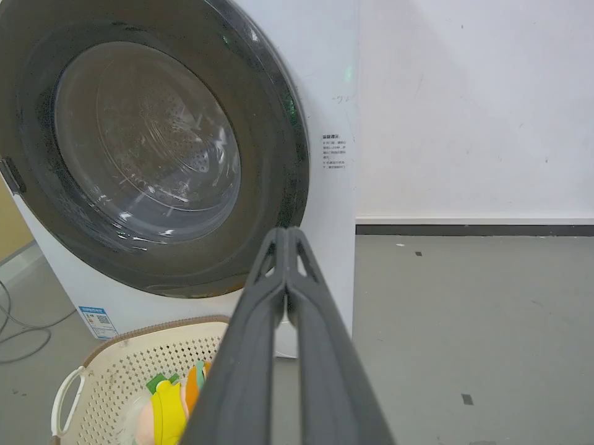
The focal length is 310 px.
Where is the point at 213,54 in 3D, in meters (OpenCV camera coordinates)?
(-0.093, -0.187, 0.328)

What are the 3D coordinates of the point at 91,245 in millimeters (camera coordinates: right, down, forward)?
(-366, 40, 513)

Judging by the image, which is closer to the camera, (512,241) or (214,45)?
(214,45)

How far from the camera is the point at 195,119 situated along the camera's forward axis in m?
0.43

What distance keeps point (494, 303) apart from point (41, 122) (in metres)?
1.02

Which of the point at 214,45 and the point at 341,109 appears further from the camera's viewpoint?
the point at 341,109

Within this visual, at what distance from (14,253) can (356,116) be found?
129.0cm

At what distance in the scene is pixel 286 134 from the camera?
351 millimetres

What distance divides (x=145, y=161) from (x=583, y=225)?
1.24m

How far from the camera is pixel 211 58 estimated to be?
332 mm

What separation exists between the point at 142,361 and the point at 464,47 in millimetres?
1040

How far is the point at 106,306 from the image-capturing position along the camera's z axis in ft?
2.10

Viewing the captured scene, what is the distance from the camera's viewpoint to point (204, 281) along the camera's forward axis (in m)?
0.51

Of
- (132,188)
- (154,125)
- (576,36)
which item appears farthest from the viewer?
(576,36)

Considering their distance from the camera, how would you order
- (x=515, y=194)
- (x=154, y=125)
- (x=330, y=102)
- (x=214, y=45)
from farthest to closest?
(x=515, y=194) → (x=154, y=125) → (x=330, y=102) → (x=214, y=45)

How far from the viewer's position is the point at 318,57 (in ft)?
1.14

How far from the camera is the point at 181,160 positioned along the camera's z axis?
48.4 centimetres

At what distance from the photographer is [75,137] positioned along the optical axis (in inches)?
18.48

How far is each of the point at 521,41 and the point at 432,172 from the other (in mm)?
378

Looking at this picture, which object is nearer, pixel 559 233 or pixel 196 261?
pixel 196 261

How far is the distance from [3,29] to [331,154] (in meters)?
0.44

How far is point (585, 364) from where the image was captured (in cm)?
61.5

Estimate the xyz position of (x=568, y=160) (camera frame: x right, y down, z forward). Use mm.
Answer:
(769, -177, 867)
